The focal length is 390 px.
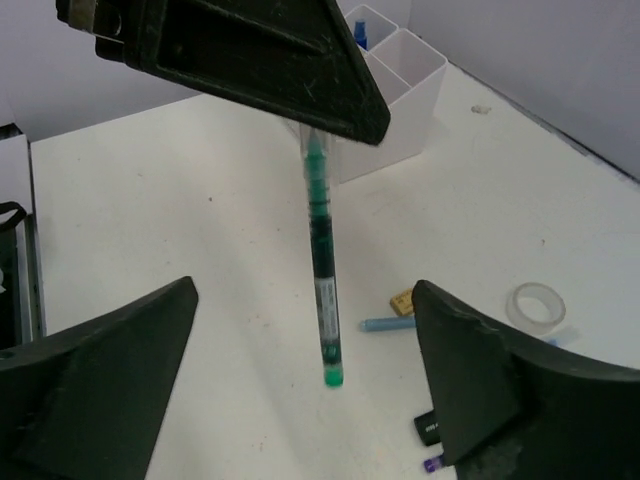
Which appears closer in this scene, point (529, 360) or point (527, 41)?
point (529, 360)

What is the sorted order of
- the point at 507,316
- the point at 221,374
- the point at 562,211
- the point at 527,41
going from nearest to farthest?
the point at 221,374, the point at 507,316, the point at 562,211, the point at 527,41

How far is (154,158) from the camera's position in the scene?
0.563m

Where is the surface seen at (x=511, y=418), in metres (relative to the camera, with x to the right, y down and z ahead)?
(0.038, 0.034, 0.077)

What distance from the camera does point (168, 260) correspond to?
449 mm

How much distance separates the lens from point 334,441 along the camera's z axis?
1.073ft

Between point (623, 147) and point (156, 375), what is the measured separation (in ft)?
2.164

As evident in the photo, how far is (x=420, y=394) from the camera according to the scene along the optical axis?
0.349m

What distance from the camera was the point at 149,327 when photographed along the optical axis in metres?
0.110

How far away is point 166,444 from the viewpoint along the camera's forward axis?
12.93 inches

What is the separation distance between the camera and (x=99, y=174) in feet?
1.785

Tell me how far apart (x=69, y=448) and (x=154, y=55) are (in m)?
0.102

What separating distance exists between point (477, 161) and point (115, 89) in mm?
580

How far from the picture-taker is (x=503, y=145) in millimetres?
561

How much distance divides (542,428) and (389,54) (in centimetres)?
52.8

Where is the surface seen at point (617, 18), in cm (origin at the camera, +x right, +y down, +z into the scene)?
(37.3, -28.5, 48.7)

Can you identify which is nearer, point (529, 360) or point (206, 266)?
point (529, 360)
